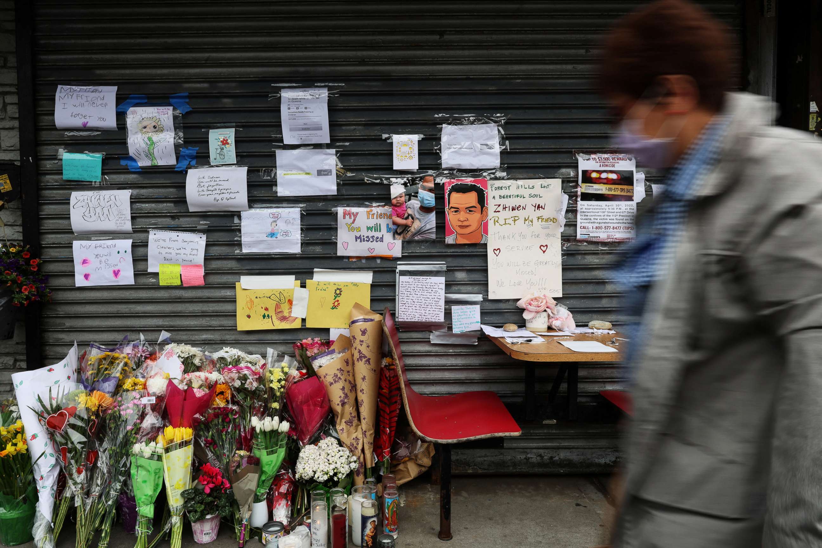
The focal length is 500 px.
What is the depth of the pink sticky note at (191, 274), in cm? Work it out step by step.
Edge pixels: (180, 273), (203, 273)
Actual span ≈ 19.0 cm
Span in pixels = 203 − 180 = 23 px
Distance from the camera = focal length × actual span ÷ span in pixels = 500 × 19.0 ÷ 23 = 413.0 cm
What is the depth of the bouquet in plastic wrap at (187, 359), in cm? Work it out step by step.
Edge pixels: (167, 345), (200, 371)
Actual span ≈ 32.0 cm
Span in pixels = √((200 − 167)² + (371 − 345)²) = 42 px
Distance from the camera = focal length × actual span ÷ span in pixels = 500 × 32.0 ÷ 42 = 381.0 cm
